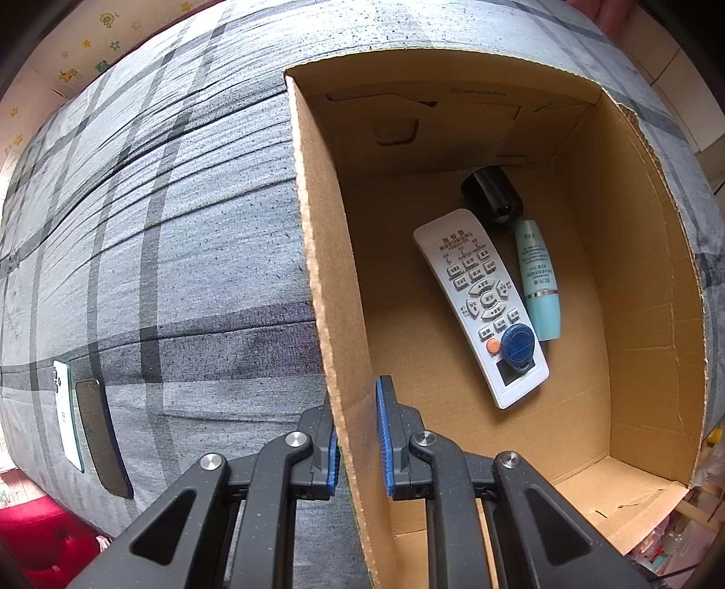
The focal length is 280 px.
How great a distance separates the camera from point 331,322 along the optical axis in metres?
0.084

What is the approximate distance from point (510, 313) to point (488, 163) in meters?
0.128

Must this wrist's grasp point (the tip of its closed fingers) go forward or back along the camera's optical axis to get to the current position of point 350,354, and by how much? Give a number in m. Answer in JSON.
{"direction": "back", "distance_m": 0.034}

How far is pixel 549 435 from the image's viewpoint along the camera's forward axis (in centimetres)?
16.5

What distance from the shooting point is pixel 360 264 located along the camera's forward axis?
0.192 metres

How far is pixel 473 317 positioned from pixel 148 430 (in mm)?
301

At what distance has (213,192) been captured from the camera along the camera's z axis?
0.222m

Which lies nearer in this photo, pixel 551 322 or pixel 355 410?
pixel 355 410

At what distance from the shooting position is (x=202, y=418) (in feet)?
0.642

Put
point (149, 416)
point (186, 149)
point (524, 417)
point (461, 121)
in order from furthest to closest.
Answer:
point (186, 149) > point (149, 416) > point (524, 417) > point (461, 121)

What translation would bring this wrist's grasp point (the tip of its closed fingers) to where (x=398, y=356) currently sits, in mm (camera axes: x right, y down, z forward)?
(28, -6, 53)

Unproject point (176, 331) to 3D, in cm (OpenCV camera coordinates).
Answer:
(-15.8, 1.6, 20.8)

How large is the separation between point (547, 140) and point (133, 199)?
434 millimetres

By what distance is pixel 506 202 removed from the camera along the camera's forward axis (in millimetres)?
160

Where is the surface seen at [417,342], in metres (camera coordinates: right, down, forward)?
(0.040, 0.020, 0.183)

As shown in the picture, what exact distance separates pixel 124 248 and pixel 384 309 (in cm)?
29.3

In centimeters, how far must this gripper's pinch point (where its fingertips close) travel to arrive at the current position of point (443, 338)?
8.0

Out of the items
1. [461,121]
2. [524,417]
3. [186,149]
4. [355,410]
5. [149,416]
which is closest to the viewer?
[355,410]

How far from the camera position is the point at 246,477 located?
0.210 feet

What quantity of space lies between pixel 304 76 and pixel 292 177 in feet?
0.392

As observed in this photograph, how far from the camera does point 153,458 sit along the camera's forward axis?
0.194 meters

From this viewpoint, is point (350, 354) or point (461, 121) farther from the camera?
point (461, 121)

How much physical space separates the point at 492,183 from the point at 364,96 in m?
0.105

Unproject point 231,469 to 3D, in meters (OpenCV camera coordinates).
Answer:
(-0.037, 0.046, 0.066)

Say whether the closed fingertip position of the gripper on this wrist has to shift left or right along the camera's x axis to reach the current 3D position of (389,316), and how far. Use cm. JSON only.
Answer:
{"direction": "right", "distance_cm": 2.2}

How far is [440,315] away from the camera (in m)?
0.184

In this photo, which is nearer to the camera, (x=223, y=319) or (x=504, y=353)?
(x=504, y=353)
